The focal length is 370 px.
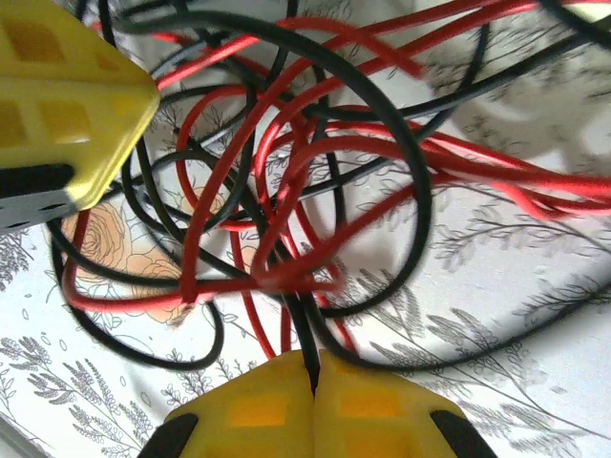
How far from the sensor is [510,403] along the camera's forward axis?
118 mm

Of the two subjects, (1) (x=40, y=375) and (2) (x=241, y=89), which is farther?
(1) (x=40, y=375)

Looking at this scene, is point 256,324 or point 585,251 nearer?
point 585,251

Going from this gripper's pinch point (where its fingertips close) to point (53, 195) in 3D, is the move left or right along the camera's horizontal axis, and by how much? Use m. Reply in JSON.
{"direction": "left", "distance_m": 0.059}

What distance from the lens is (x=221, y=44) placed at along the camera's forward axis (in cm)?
11.8

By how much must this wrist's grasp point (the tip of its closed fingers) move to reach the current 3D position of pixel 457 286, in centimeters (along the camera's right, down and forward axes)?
(4.7, -1.7, 2.5)

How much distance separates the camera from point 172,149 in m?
0.141

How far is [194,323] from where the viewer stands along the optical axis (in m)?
0.147

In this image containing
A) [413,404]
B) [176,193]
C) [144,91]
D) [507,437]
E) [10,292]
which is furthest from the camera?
[10,292]

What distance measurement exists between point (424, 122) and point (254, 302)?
86 mm

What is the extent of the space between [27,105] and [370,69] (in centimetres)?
8.4

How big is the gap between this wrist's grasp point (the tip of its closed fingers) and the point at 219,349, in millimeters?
64

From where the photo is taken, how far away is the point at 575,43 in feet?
0.333

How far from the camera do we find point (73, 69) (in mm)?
87

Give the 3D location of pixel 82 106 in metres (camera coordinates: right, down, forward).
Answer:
(-0.053, -0.029, 0.087)

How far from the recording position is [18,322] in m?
0.175

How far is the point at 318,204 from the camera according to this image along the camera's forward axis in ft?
0.420

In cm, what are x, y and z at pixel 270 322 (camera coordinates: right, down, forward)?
(-1.4, 3.5, 13.8)

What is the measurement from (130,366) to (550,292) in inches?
6.38

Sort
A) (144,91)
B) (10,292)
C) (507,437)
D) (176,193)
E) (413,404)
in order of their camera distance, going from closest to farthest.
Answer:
(413,404) < (144,91) < (507,437) < (176,193) < (10,292)

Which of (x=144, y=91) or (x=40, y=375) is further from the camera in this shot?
(x=40, y=375)

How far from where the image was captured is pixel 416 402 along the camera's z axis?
0.214ft

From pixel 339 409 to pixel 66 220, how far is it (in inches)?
5.60

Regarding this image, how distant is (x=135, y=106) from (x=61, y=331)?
0.125m

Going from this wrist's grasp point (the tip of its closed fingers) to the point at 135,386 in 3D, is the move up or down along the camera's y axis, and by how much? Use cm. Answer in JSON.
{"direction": "down", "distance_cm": 3.3}

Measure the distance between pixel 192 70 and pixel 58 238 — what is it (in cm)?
6.8

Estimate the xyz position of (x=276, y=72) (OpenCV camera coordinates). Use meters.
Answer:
(-0.010, -0.051, 0.121)
